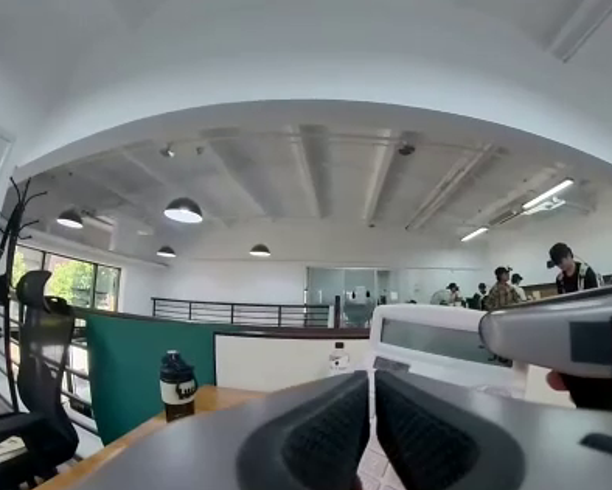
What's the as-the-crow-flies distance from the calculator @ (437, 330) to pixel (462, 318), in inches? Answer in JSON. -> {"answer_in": 0.7}
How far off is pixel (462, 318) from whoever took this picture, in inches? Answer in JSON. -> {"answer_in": 4.5}
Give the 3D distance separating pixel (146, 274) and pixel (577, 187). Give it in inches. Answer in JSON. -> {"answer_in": 380.4}
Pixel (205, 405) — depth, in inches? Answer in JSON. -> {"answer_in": 26.0}
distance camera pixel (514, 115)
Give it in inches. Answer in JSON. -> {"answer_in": 38.8}
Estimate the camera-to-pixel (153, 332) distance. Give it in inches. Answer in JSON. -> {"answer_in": 36.2}
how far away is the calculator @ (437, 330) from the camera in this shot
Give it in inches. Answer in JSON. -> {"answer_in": 4.9}
